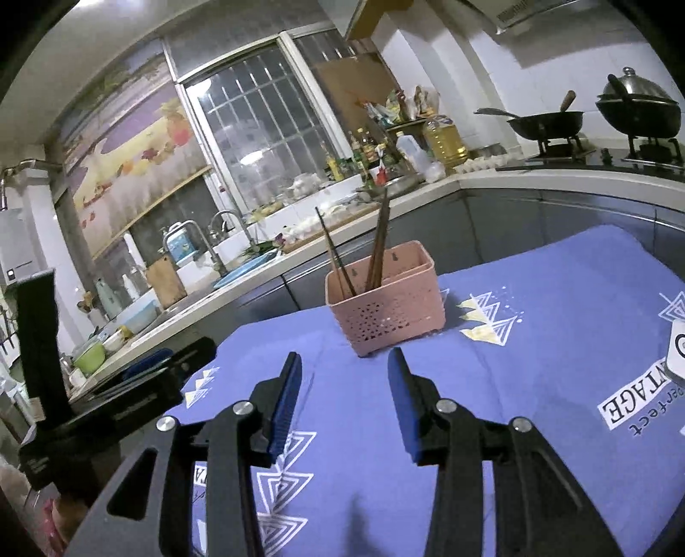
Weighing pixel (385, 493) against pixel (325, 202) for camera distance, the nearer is pixel (385, 493).
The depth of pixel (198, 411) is four hundred forty-four millimetres.
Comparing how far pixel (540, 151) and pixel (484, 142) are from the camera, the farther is pixel (484, 142).
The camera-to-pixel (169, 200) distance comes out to one thousand two hundred nineteen millimetres.
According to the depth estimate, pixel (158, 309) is one thousand two hundred forty-seven millimetres from the camera.
